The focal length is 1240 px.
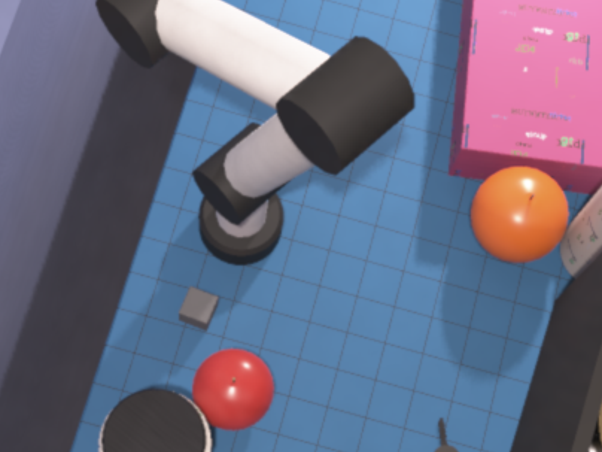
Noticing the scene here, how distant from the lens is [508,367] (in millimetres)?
1060

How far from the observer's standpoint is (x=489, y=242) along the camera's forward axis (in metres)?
1.048

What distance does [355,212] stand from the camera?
3.601 ft

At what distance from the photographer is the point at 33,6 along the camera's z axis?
94.6 cm

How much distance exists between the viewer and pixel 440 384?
1051 millimetres

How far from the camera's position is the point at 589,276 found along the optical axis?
970 mm

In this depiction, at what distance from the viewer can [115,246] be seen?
160.8 cm

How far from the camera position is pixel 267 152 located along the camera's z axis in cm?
82.3
